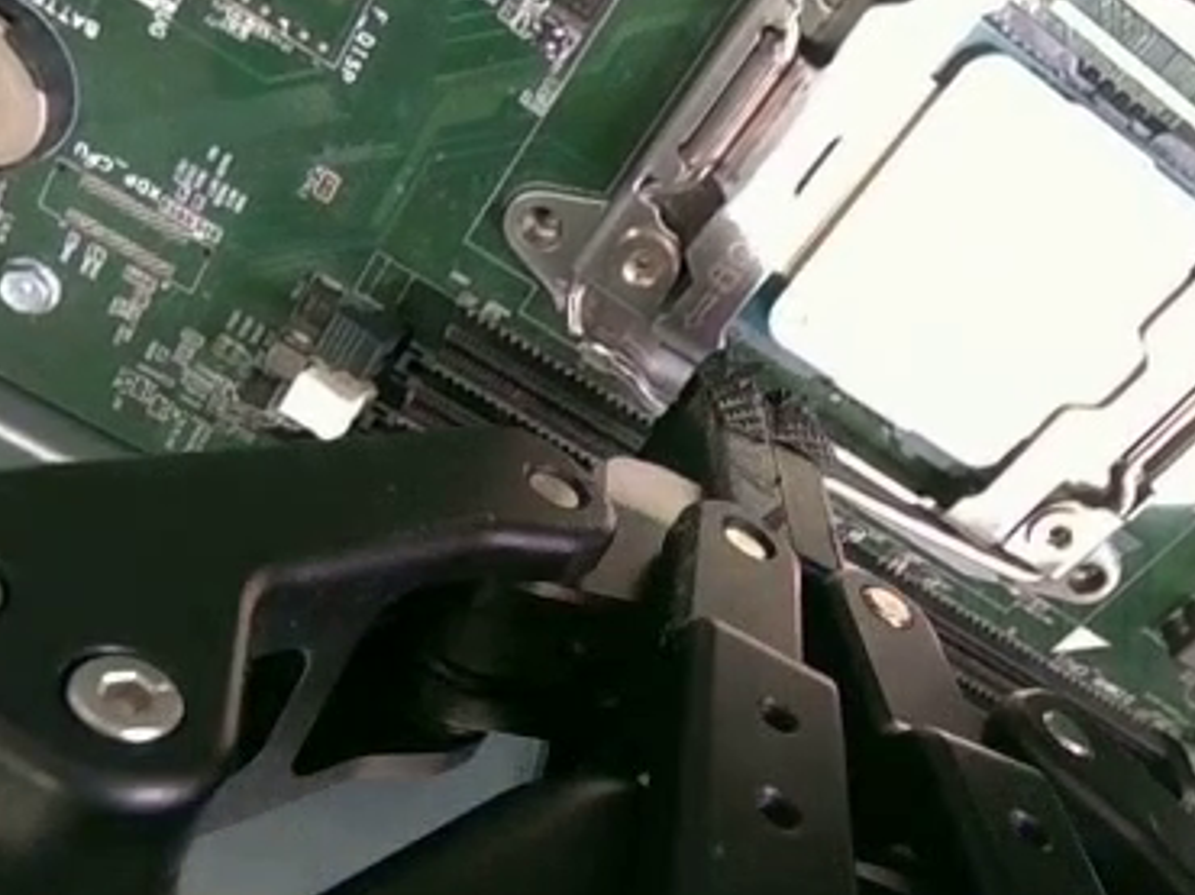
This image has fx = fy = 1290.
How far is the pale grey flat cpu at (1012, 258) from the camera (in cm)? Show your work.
Actual span: about 4.3 cm
Opposite edges: (886, 418), (1115, 129)
Span in pixels = sqrt((1115 - 886)^2 + (418 - 129)^2) = 369 px
Depth = focal length * actual span / span in pixels = 1290 * 4.3 / 369 = 15.0 cm
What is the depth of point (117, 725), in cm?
6.8
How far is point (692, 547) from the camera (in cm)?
11.4
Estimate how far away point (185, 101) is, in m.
0.155
